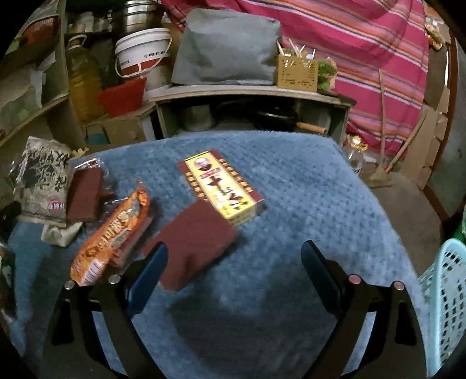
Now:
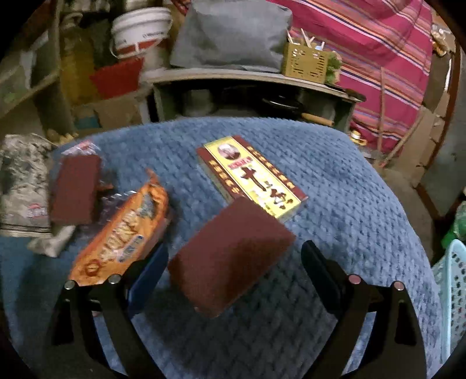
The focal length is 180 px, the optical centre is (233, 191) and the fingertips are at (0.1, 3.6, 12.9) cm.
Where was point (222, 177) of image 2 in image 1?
[193, 185]
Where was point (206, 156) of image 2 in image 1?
[184, 169]
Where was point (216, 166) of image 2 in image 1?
[190, 177]
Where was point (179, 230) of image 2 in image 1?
[159, 226]
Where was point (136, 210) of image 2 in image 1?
[127, 210]
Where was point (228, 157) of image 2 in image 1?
[201, 168]
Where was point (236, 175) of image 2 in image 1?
[204, 183]
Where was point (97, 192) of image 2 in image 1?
[100, 197]
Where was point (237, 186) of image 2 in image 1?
[202, 192]
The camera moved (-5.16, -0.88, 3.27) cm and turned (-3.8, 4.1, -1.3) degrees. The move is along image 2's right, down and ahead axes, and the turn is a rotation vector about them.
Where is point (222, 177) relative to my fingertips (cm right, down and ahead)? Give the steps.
Same point in image 1: (193, 185)
Lens distortion: small
With the camera's turn undone = (193, 185) rotated by (3.8, -4.1, 1.3) degrees = (179, 172)
Disparity in x = 179 - 222 = -43 px
Pixels from centre = 179 - 233 = -54 px
Depth = (focal length · move right - pixels from centre · move ahead) / disparity = (180 · (-5.16) - (-54) · 3.27) / (-43) = (-928.8 - (-176.58)) / (-43) = -752.22 / (-43) = 17.5 cm
Right of the camera = (x - centre x) · depth / focal length = (222 - 233) · 17.5 / 180 = -1.1 cm
Down from the camera = (y - centre y) · depth / focal length = (177 - 191) · 17.5 / 180 = -1.4 cm
Offset = (right, down, depth) - fingertips = (-1.1, -1.4, 17.5) - (0.1, 3.6, 12.9) = (-1.2, -5.0, 4.6) cm
Would closing now pinch that exact spot? no
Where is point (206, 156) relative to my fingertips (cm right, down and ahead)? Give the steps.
Same point in image 1: (184, 169)
Lens distortion: small
With the camera's turn undone = (184, 169) rotated by (3.8, -4.1, 1.3) degrees = (170, 155)
Disparity in x = 170 - 206 = -36 px
Pixels from centre = 170 - 233 = -63 px
Depth = (focal length · move right - pixels from centre · move ahead) / disparity = (180 · (-5.16) - (-63) · 3.27) / (-36) = (-928.8 - (-206.01)) / (-36) = -722.79 / (-36) = 20.1 cm
Right of the camera = (x - centre x) · depth / focal length = (206 - 233) · 20.1 / 180 = -3.0 cm
Down from the camera = (y - centre y) · depth / focal length = (156 - 191) · 20.1 / 180 = -3.9 cm
Offset = (right, down, depth) - fingertips = (-3.0, -3.9, 20.1) - (0.1, 3.6, 12.9) = (-3.1, -7.5, 7.2) cm
Would closing now pinch that exact spot? no
